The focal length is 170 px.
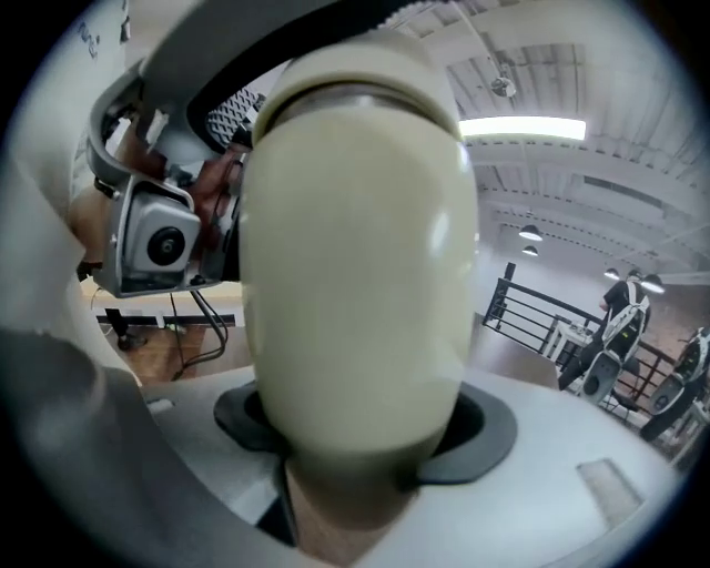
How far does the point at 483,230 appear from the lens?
4.187 m

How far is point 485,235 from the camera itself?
4335mm
